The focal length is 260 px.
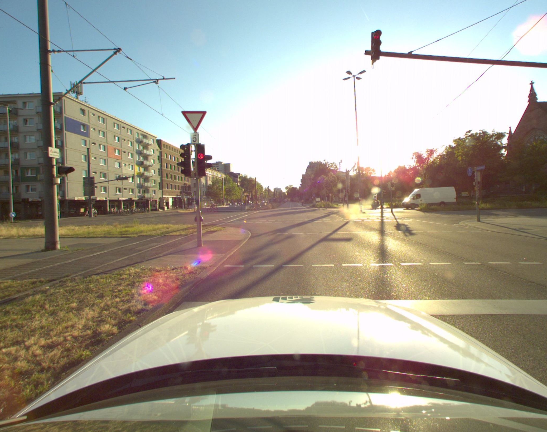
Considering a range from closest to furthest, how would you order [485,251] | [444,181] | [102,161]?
[485,251]
[102,161]
[444,181]

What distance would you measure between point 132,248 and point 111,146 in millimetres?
57456

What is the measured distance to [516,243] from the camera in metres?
8.04

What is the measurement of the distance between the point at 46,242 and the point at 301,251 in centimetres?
1092

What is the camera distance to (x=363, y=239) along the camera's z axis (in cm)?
955

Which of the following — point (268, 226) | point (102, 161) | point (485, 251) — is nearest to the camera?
point (485, 251)

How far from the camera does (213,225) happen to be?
17360 millimetres

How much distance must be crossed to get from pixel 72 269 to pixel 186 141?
5.15 m

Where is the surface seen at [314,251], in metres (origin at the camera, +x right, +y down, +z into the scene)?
(1.23, 1.03, 7.52)

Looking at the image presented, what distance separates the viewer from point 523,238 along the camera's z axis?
29.3ft

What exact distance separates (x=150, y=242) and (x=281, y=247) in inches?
236

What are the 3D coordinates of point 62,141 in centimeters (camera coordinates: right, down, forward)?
(-3540, -1257, 4492)

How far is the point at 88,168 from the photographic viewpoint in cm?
4500

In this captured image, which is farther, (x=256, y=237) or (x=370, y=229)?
(x=370, y=229)

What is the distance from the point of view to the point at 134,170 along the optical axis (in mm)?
63947

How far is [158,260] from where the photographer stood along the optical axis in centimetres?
708

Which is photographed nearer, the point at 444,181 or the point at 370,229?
the point at 370,229

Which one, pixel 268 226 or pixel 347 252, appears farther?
pixel 268 226

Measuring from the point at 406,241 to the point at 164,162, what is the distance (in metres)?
80.2

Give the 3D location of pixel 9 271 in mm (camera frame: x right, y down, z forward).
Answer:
(-6384, 1310, 6781)

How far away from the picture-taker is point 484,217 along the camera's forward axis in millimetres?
18309

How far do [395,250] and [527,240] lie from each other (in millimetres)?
5667

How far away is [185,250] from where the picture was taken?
8475 millimetres
